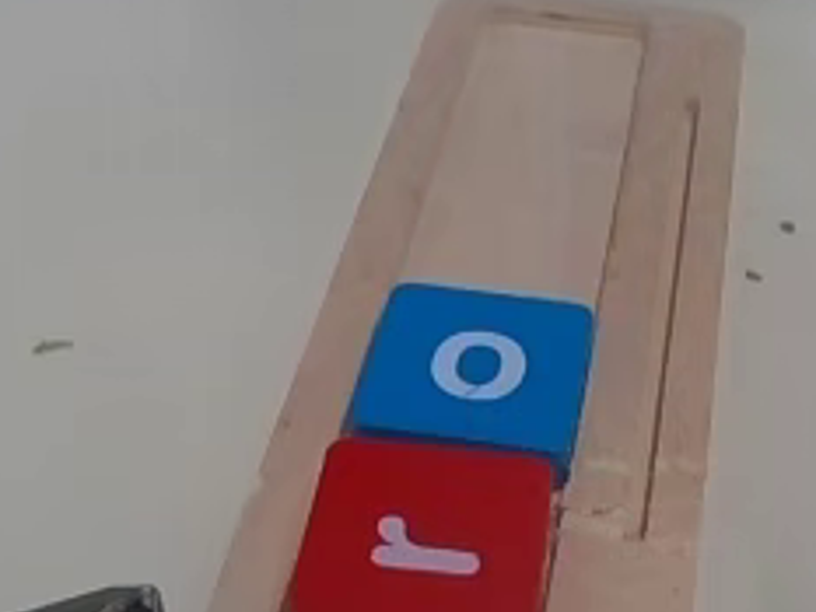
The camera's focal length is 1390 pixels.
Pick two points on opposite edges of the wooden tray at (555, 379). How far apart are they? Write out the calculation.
Physical size ~ 6.2 cm
Edge pixels: (310, 344), (709, 401)
Apparent size = sqrt((709 - 310)**2 + (401 - 344)**2) = 403 px
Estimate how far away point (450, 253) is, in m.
0.23
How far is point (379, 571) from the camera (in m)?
0.18
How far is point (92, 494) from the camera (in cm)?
20.2
